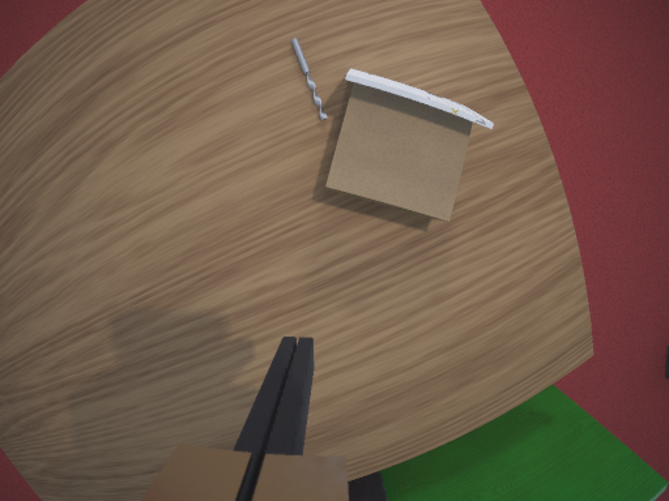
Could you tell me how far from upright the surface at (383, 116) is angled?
90 deg
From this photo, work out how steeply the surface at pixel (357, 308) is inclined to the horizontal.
0 deg
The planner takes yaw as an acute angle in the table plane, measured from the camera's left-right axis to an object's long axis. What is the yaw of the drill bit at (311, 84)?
70 deg
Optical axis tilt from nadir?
8 deg
